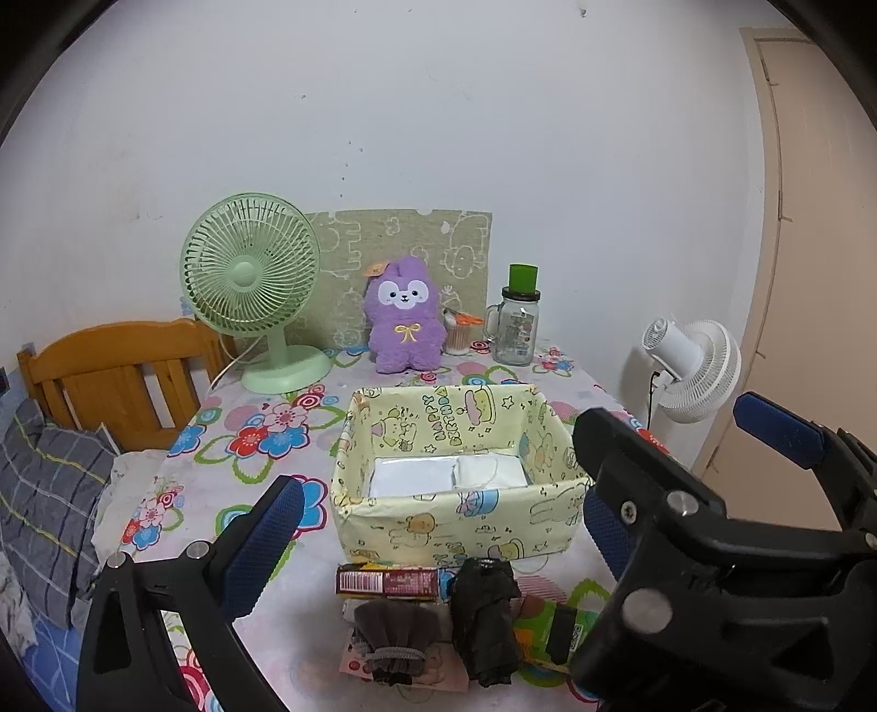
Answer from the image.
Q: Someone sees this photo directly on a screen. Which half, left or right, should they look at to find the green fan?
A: Left.
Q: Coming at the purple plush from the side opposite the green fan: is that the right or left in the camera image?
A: Right.
